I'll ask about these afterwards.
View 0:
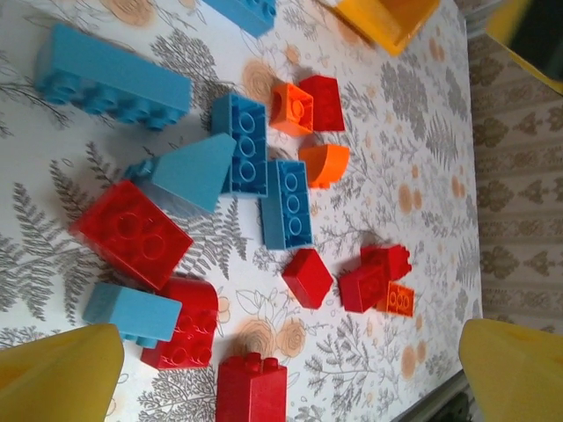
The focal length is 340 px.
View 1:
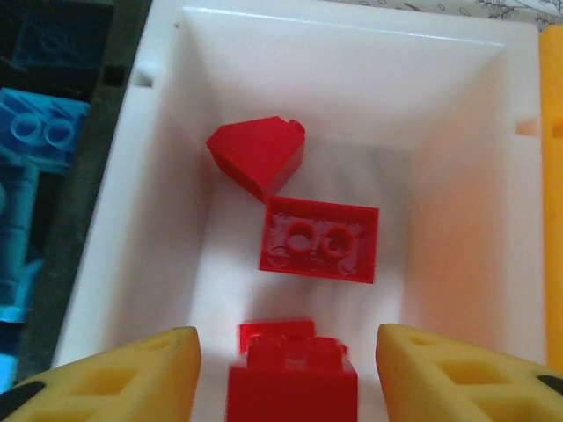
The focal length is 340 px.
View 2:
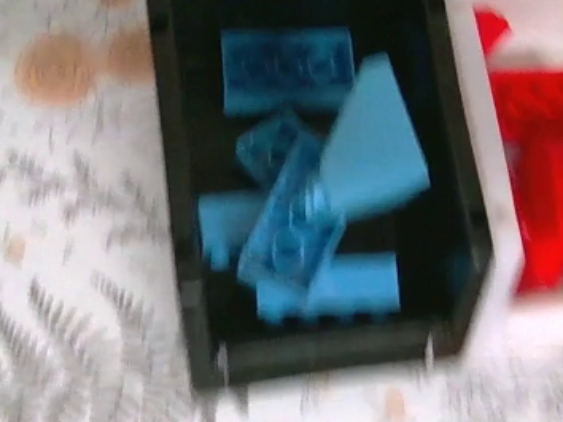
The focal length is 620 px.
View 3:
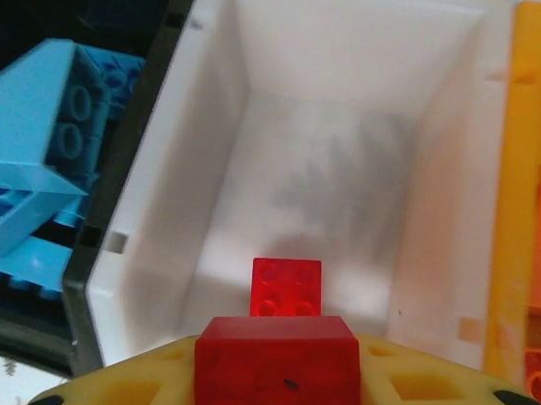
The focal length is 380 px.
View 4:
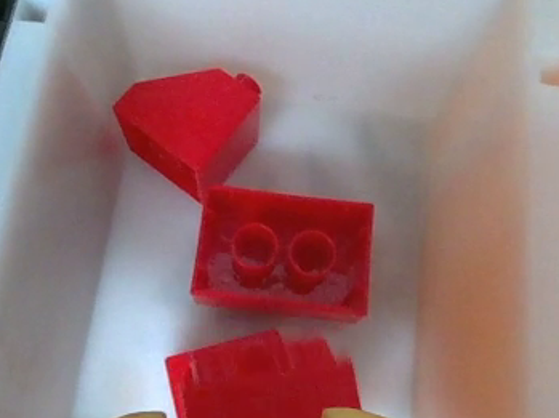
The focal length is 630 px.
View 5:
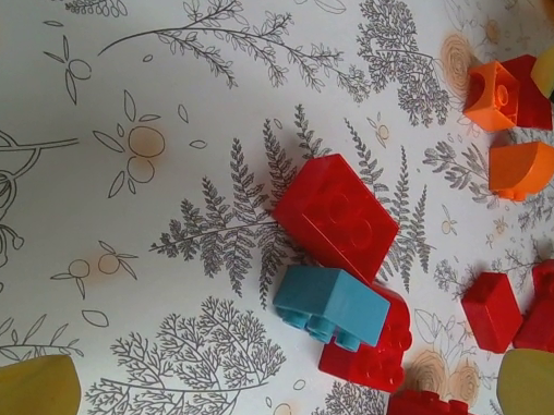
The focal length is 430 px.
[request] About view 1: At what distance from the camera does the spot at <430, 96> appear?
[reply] 134mm
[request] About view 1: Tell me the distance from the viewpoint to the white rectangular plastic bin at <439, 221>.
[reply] 137mm
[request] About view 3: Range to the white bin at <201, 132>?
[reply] 157mm
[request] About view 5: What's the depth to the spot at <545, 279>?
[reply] 305mm
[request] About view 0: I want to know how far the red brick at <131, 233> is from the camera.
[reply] 163mm
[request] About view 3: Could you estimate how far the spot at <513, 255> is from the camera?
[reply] 111mm
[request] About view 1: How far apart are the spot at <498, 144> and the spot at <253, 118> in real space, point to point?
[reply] 101mm
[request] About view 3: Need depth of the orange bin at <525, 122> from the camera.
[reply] 124mm
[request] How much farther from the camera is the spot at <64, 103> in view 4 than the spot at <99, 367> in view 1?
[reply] 73mm
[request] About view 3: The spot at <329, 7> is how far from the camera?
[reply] 164mm
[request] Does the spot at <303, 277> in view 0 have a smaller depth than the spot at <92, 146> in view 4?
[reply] nope
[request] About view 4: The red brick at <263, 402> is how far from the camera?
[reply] 126mm
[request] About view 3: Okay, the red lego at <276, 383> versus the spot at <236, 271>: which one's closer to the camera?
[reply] the red lego at <276, 383>
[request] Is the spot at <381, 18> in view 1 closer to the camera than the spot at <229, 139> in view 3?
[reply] yep
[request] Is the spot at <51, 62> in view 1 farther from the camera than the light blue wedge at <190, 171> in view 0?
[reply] nope
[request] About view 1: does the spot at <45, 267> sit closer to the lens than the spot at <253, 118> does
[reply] yep
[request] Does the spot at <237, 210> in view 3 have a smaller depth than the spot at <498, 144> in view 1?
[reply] nope
